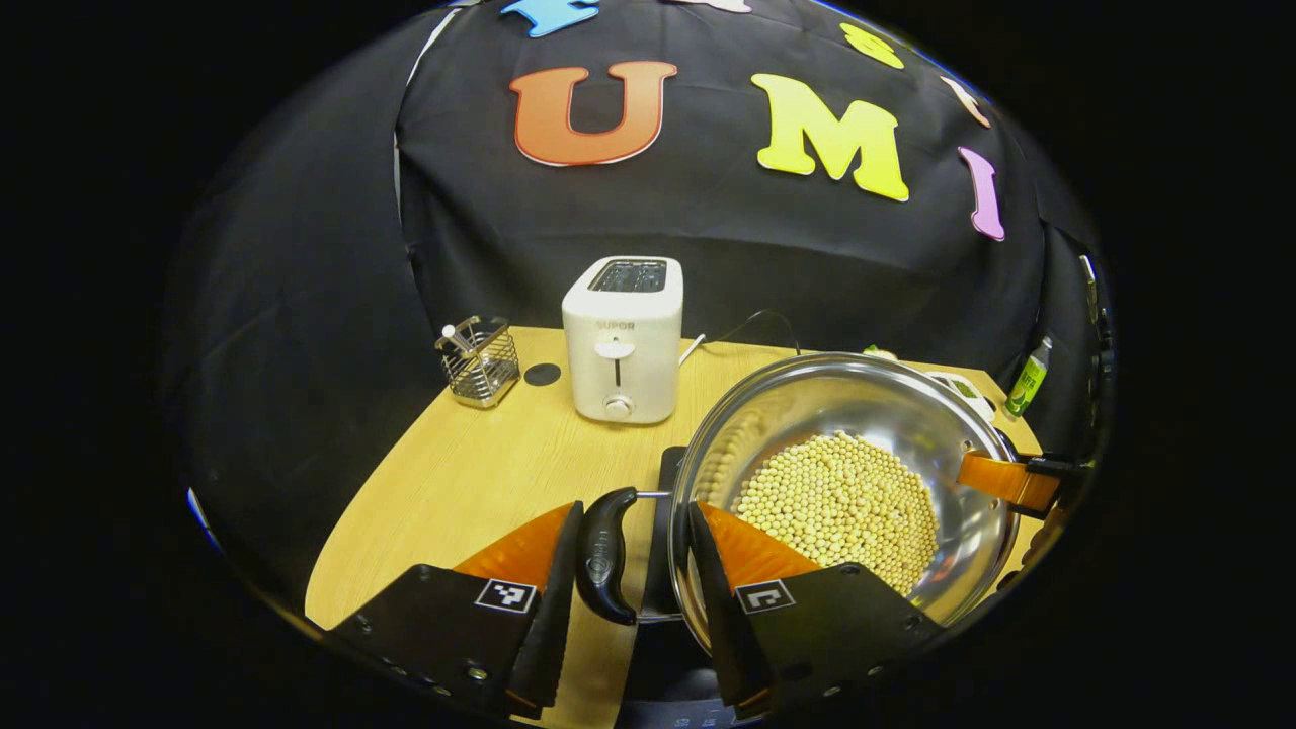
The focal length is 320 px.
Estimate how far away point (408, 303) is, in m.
0.512
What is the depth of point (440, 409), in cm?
35.5
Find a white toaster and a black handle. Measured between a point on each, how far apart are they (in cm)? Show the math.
White toaster: pixel (622, 334), depth: about 29.5 cm
Black handle: pixel (604, 555), depth: about 9.9 cm
Difference across the image: about 11.2 cm
Depth difference = 29.5 - 9.9 = 19.6 cm
Straight-line distance = sqrt(difference across the image^2 + depth difference^2) = sqrt(11.2^2 + 19.6^2) = 22.6 cm
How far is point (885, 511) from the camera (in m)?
0.169
